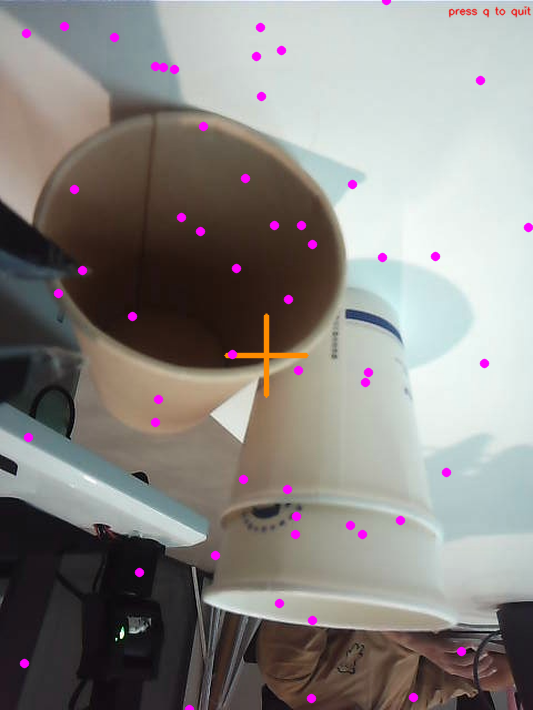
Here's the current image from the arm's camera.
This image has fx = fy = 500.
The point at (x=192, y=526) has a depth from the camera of 58.9 centimeters.
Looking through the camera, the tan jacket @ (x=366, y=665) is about 123.6 centimeters away.
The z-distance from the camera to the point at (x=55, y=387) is 52.4 centimeters.
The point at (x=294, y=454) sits 15.1 centimeters from the camera.
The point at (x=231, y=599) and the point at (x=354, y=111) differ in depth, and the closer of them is the point at (x=354, y=111).
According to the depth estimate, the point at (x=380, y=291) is 19.2 centimeters from the camera.
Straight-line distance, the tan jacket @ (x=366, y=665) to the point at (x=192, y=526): 91.0 centimeters.
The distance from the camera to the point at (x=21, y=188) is 17.0 centimeters.
